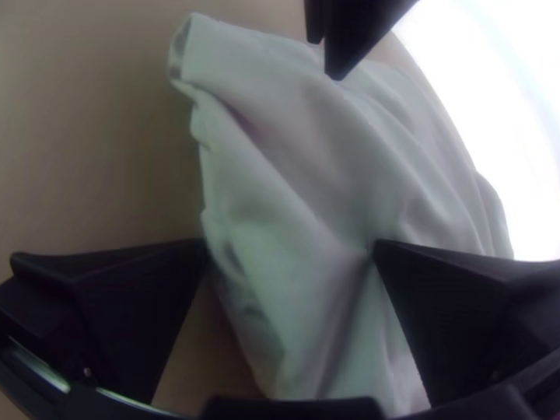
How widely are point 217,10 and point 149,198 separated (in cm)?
14.9

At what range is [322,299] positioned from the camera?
0.104 m

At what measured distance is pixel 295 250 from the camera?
0.338 ft

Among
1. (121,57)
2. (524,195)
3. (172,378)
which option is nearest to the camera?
(172,378)

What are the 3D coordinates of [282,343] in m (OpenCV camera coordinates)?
(0.000, 0.053, 0.096)

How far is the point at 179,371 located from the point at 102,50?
6.57 inches

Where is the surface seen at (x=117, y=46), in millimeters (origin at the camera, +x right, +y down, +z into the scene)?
(-97, -90, 112)

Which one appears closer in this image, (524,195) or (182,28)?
(182,28)

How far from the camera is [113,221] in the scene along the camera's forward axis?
9.7cm

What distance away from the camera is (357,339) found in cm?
10.8

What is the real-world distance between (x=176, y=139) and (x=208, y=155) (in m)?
0.022

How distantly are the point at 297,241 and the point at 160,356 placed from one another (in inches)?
2.63

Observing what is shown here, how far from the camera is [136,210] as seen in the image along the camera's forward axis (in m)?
0.102

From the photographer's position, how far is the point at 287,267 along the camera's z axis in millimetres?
101

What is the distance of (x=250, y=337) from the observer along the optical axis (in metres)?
0.099

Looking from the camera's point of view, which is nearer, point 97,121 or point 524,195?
point 97,121

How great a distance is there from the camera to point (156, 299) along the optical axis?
0.070 metres

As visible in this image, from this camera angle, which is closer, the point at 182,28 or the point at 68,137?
the point at 68,137

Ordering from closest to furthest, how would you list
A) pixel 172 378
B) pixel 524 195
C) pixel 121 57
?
1. pixel 172 378
2. pixel 121 57
3. pixel 524 195

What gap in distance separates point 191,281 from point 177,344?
0.032 metres

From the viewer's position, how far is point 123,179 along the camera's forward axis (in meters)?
0.102

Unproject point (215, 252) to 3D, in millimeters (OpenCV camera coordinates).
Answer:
(-25, 17, 104)
